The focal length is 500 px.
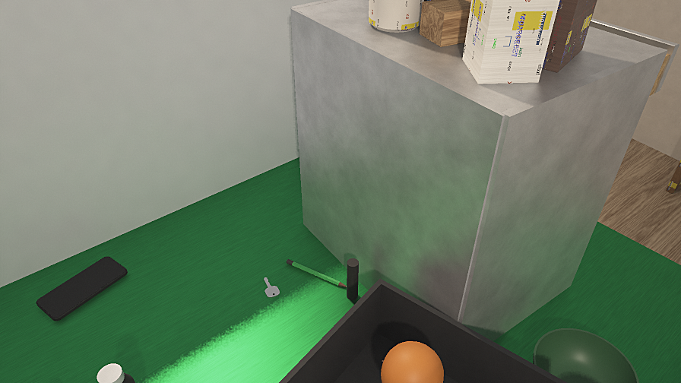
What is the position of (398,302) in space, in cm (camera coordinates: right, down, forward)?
(8.7, 16.6, 74.3)

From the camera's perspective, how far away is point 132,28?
836 millimetres

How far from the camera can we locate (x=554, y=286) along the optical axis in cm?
84.8

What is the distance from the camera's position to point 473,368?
0.707m

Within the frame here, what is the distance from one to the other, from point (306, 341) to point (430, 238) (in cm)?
28.4

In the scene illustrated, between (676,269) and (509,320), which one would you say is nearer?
(509,320)

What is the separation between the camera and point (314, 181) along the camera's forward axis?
3.016 feet

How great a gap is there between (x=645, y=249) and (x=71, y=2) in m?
1.108

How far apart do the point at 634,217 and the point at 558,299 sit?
197.2 centimetres

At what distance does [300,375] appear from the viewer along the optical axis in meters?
0.641

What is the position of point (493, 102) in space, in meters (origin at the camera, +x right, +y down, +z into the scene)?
(0.160, -0.093, 0.521)

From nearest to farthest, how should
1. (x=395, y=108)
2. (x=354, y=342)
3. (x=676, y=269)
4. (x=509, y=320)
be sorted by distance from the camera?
1. (x=395, y=108)
2. (x=354, y=342)
3. (x=509, y=320)
4. (x=676, y=269)

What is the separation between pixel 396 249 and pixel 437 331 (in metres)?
0.133

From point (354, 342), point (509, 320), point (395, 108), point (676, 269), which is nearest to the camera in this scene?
point (395, 108)

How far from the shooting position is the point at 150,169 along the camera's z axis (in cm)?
98.5

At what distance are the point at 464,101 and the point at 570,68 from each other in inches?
6.19

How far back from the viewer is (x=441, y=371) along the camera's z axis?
24.56 inches

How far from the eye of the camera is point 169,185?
40.62 inches

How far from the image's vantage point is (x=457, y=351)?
2.334 ft

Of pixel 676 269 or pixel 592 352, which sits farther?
pixel 676 269

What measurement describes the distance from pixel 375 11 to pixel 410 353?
1.484 feet

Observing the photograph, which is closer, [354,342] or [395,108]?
[395,108]

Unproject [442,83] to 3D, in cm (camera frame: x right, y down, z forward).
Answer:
(11.5, -12.1, 55.8)
